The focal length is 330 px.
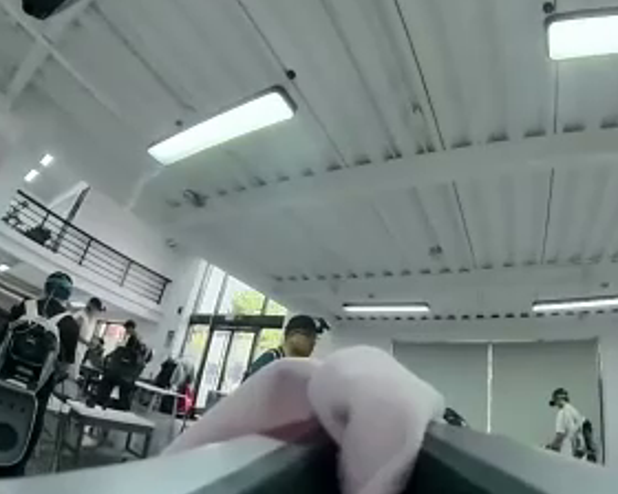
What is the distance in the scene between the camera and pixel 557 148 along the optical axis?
1646mm

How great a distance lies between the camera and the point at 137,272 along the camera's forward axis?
725.0 centimetres

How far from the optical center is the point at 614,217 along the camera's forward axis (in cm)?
215.0

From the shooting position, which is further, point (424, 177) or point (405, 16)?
point (424, 177)

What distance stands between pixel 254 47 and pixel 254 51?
1.11 inches

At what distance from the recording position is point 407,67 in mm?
1649

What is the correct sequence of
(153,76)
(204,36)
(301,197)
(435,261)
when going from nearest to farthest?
(204,36) < (153,76) < (301,197) < (435,261)

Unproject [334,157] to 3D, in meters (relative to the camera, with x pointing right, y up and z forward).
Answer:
(0.180, 0.671, 2.452)

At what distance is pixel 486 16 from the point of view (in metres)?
1.268

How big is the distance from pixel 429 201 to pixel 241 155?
1.590 metres

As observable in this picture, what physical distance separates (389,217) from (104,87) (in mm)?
2566

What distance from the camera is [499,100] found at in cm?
165.0

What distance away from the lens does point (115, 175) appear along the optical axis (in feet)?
10.242

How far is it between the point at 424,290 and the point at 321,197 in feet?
6.822

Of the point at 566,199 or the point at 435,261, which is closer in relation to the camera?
the point at 566,199

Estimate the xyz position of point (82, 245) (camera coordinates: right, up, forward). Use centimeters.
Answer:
(-501.2, 4.5, 689.1)

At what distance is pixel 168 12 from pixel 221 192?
1.760 m

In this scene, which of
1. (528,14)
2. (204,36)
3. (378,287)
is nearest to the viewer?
(528,14)

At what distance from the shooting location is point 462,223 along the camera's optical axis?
2811 mm

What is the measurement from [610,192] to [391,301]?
3067 mm

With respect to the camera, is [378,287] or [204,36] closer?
[204,36]

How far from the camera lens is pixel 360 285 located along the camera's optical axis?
434.8 centimetres

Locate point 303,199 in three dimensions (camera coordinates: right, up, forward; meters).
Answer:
(-0.048, 0.378, 2.654)
